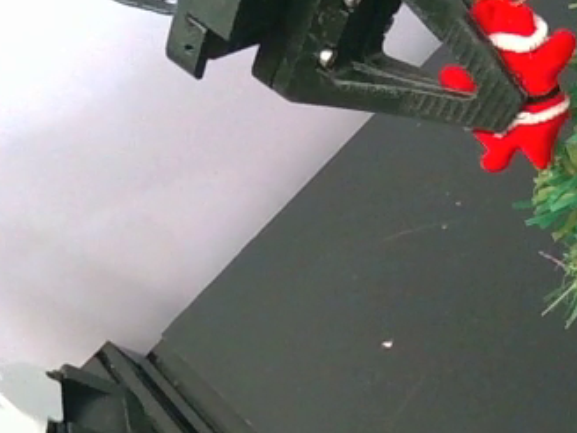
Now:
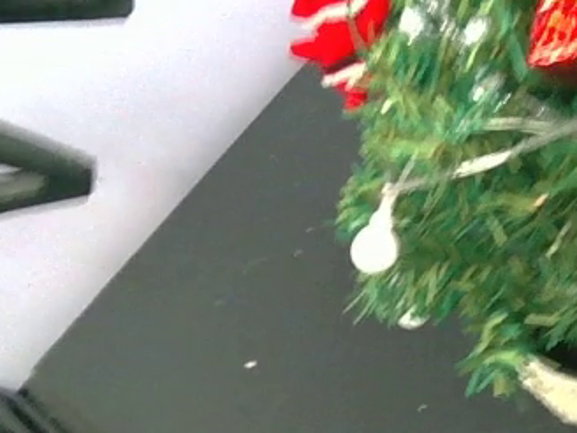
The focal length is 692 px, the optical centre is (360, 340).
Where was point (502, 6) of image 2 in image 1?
out of view
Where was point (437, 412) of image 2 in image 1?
out of view
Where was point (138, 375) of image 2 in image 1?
[266, 348]
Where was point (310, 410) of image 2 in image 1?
[453, 400]
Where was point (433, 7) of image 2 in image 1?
out of view
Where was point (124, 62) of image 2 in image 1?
hidden
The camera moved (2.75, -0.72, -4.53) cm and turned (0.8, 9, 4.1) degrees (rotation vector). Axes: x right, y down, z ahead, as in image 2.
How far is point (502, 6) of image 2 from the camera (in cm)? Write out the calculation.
Match in image 1: out of view, so can't triangulate
Depth ≈ 19.2 cm
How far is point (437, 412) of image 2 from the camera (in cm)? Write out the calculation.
Match in image 1: out of view, so can't triangulate
Depth ≈ 43.9 cm
